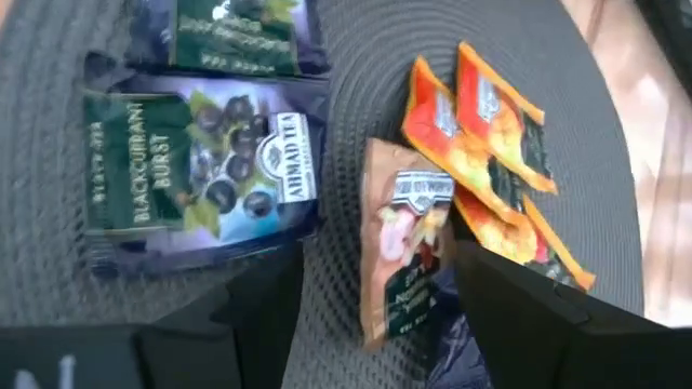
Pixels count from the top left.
<question>Is the surface at <225, 271> more than 0.084 m from where the picture was taken? (Y/N)</question>
<answer>Y</answer>
<question>Looking at this photo, what's the depth of the blackcurrant sachet near <205, 172>? Report lengths in m.</question>
<answer>0.108</answer>
<question>depth from camera for the brownish sachet near <406, 254>
Report lengths in m.</question>
<answer>0.130</answer>
<question>how much farther is the surface at <567, 190> compared to the surface at <120, 189>
Report lengths in m.</question>
<answer>0.129</answer>
<question>Length of the straight line joining the blackcurrant sachet near <205, 172> and the brownish sachet near <406, 254>? Report lengths in m.</question>
<answer>0.075</answer>
<question>please estimate depth for the surface at <370, 48>
Report lengths in m.</question>
<answer>0.160</answer>
<question>Which object, the surface at <468, 212> or the surface at <157, 70>, has more distance to the camera?</question>
<answer>surface at <468, 212></answer>
<question>i need the depth for the surface at <331, 333>
Report lengths in m.</question>
<answer>0.128</answer>
